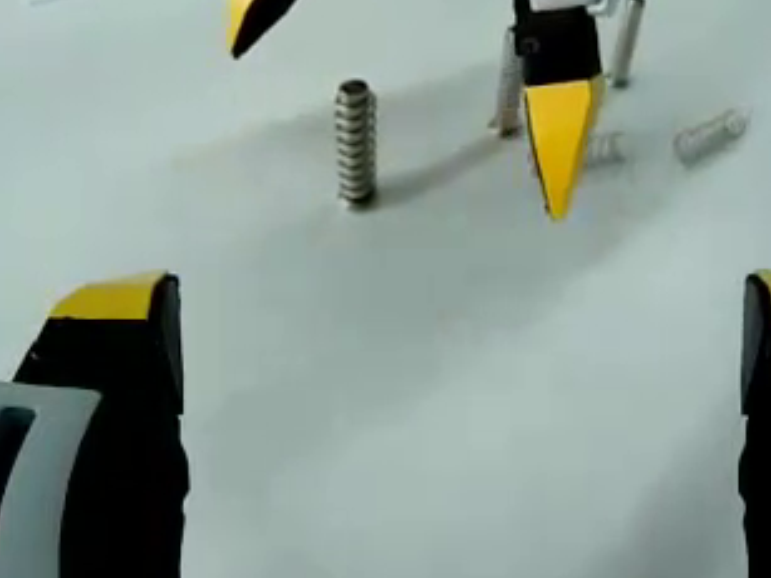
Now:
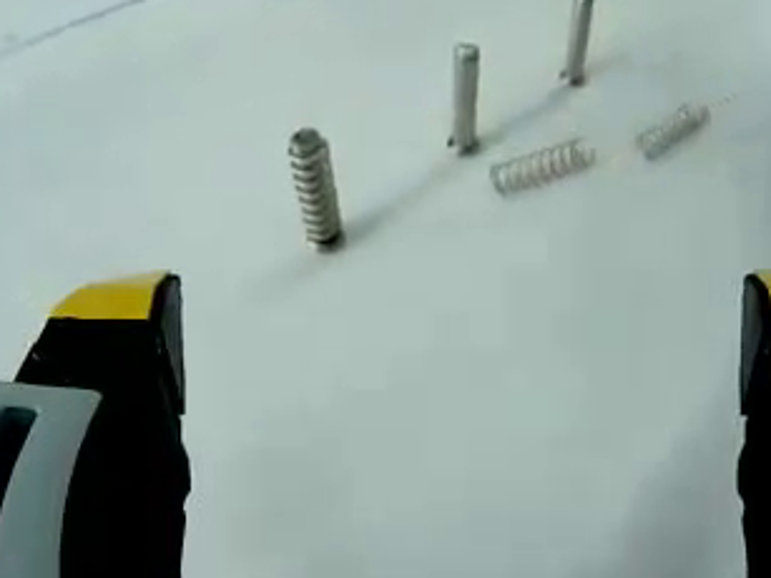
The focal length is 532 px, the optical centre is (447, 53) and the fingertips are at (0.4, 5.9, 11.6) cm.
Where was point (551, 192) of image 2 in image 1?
[586, 182]
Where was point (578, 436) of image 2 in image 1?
[588, 423]
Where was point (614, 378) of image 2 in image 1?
[629, 369]
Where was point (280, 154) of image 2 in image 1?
[326, 103]
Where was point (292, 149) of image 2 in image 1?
[340, 98]
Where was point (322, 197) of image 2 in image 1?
[363, 152]
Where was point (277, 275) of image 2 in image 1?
[307, 227]
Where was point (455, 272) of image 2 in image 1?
[485, 245]
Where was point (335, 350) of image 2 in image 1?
[355, 306]
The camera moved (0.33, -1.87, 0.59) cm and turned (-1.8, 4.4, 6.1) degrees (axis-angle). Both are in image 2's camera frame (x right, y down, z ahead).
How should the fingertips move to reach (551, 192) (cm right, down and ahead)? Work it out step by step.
In image 1: (586, 182)
Lens distortion: small
Without the rotation = (586, 182) rotated by (1.8, -4.4, -6.1) degrees = (554, 149)
Disparity in y = 149 - 192 = -43 px
Pixels from centre = 149 - 53 = 96 px
Depth = (focal length × move down - pixels from centre × move ahead) / disparity = (532 × (-1.87) - 96 × 0.59) / (-43) = (-994.84 - 56.64) / (-43) = -1051.48 / (-43) = 24.5 cm
Right of the camera ≈ 5.0 cm
Down from the camera ≈ 6.6 cm
Offset = (right, down, depth) - fingertips = (5.0, 6.6, 24.5) - (0.4, 5.9, 11.6) = (4.6, 0.7, 12.9) cm
Between the fingers? no
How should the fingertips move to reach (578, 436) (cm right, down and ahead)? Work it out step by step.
In image 1: (588, 423)
Lens distortion: too large to triangulate
Estimated depth ≈ 13.8 cm
Right of the camera ≈ 4.3 cm
Down from the camera ≈ 12.6 cm
Offset = (right, down, depth) - fingertips = (4.3, 12.6, 13.8) - (0.4, 5.9, 11.6) = (3.9, 6.7, 2.2) cm
Between the fingers? no
